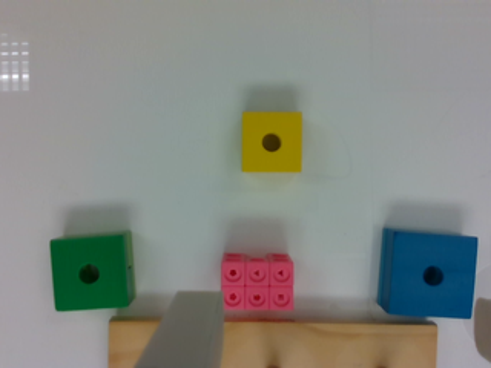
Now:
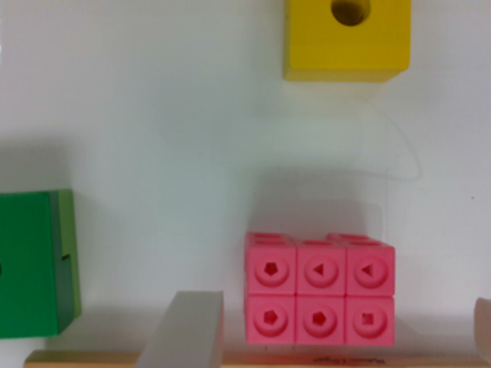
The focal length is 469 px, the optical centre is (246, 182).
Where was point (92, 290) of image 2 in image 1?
[141, 284]
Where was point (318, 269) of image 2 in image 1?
[256, 272]
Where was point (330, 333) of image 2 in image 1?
[262, 304]
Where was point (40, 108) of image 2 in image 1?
[114, 188]
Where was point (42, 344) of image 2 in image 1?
[115, 312]
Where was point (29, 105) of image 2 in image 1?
[108, 186]
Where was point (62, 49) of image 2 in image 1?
[125, 157]
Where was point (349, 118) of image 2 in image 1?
[277, 191]
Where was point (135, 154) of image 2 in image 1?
[164, 211]
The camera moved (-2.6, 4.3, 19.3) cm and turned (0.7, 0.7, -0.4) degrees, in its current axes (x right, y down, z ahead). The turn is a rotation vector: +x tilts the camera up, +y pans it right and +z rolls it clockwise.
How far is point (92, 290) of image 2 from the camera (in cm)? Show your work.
In image 1: (141, 284)
Lens distortion: small
With the camera's turn undone = (141, 284) rotated by (-0.7, -0.7, 0.4) degrees = (134, 290)
Disparity in x = 134 - 92 = 42 px
Pixels from centre = 134 - 246 = -112 px
Depth = (focal length · move right - pixels from centre · move ahead) / disparity = (469 · (-2.6) - (-112) · 19.3) / 42 = (-1219.4 - (-2161.6)) / 42 = 942.2 / 42 = 22.4 cm
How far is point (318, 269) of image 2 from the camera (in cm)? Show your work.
In image 1: (256, 272)
Lens distortion: small
With the camera's turn undone = (256, 272) rotated by (-0.7, -0.7, 0.4) degrees = (250, 278)
Disparity in x = 250 - 318 = -68 px
Pixels from centre = 250 - 246 = 4 px
Depth = (focal length · move right - pixels from centre · move ahead) / disparity = (469 · (-2.6) - 4 · 19.3) / (-68) = (-1219.4 - 77.2) / (-68) = -1296.6 / (-68) = 19.1 cm
